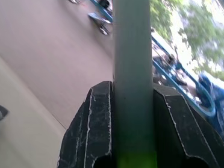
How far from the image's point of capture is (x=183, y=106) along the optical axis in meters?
0.07

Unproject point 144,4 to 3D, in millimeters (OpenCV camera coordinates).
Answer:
(14, -33, 97)

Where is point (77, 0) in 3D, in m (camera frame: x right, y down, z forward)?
(-0.054, -0.130, 0.363)

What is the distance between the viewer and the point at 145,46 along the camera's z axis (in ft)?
0.30

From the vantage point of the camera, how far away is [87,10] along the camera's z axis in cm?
36.8

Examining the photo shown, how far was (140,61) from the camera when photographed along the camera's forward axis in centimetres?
8.9

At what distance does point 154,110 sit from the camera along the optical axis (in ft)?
0.28

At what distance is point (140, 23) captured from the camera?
0.307 ft

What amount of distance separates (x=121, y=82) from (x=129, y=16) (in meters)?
0.03

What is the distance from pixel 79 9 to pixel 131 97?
11.97 inches

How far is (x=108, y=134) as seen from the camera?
64 mm

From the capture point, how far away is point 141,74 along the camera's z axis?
3.45 inches

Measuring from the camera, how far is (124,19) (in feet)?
0.31

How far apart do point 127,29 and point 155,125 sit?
3.8 centimetres

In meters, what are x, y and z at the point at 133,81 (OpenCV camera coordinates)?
(0.008, -0.001, 0.087)

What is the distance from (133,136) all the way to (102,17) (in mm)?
312

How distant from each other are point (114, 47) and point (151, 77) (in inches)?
0.73
